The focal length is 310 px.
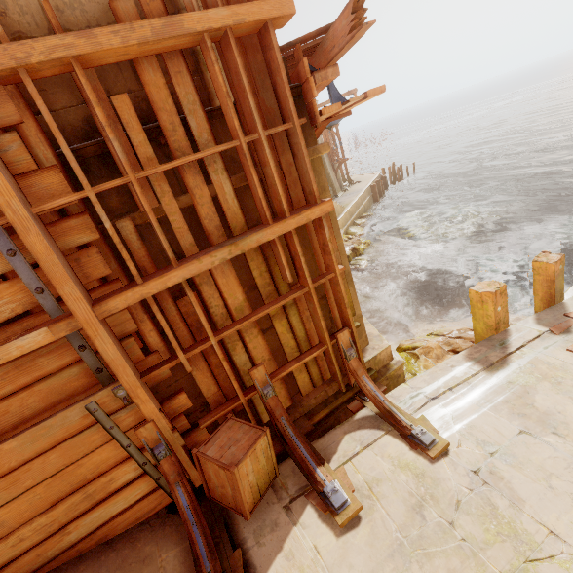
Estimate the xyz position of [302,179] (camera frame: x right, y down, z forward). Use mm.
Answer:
(182, -1218, 3607)

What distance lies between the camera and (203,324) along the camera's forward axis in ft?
10.6

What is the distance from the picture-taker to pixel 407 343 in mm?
7025

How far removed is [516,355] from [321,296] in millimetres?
3263

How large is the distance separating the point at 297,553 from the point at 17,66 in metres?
4.39

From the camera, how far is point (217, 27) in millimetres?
2703

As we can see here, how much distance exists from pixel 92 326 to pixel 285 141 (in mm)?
2685

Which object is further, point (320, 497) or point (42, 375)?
point (320, 497)

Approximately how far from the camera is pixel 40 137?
2.50 metres

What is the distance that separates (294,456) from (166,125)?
12.4ft

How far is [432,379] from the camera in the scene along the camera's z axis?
180 inches

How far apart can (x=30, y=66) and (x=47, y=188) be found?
33.0 inches

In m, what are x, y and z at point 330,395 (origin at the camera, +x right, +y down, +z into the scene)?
(0.63, 1.55, 4.40)

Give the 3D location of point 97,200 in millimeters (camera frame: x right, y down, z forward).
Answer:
(-1571, -715, 2588)

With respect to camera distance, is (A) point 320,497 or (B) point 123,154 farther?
(A) point 320,497

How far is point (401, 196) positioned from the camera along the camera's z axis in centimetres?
2854

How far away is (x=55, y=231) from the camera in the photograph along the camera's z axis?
2.63m

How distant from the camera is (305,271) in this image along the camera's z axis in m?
3.67

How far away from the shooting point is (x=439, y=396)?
4251 mm

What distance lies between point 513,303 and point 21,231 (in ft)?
38.7

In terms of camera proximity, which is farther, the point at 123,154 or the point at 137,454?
the point at 137,454
